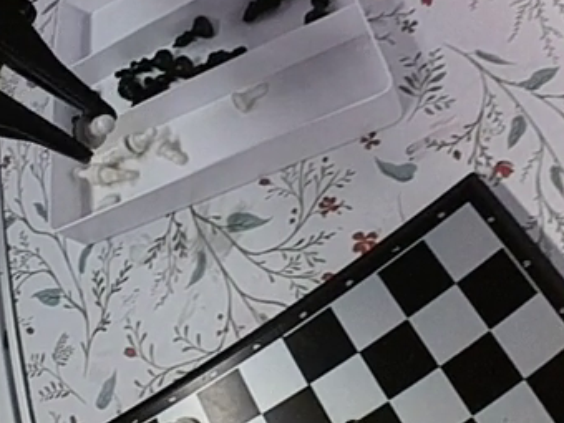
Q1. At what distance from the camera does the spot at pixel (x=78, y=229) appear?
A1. About 39.7 centimeters

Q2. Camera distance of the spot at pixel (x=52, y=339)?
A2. About 40.1 centimeters

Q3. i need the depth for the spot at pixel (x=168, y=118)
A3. About 42.4 centimeters

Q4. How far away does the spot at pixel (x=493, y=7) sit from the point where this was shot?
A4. About 35.6 centimeters

